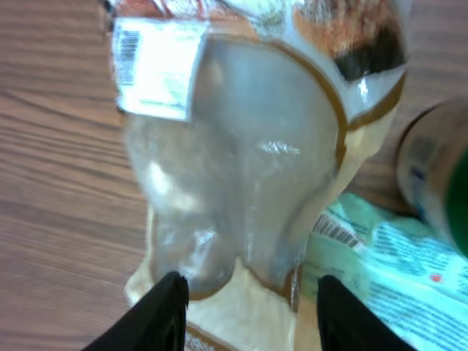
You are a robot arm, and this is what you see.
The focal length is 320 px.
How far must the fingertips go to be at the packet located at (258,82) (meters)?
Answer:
Around 0.073 meters
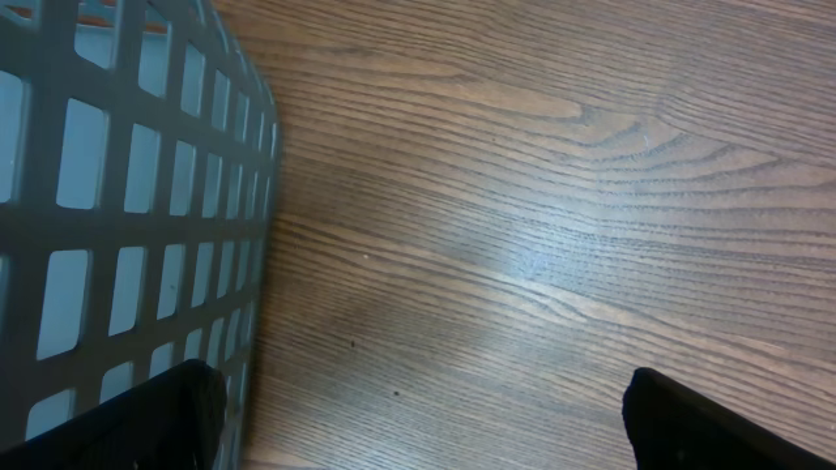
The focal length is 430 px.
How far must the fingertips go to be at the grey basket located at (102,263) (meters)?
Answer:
Around 0.097 meters
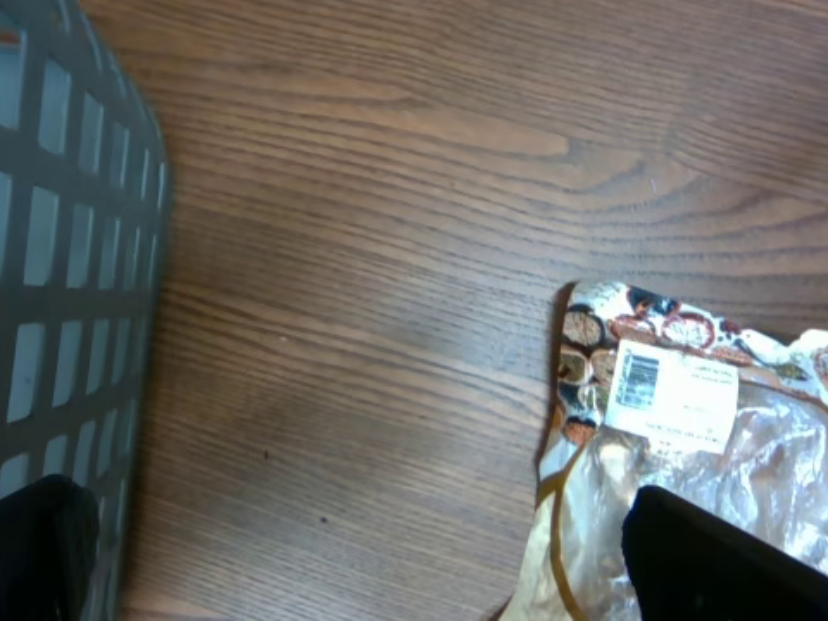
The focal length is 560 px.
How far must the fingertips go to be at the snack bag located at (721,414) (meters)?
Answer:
Around 0.218 meters
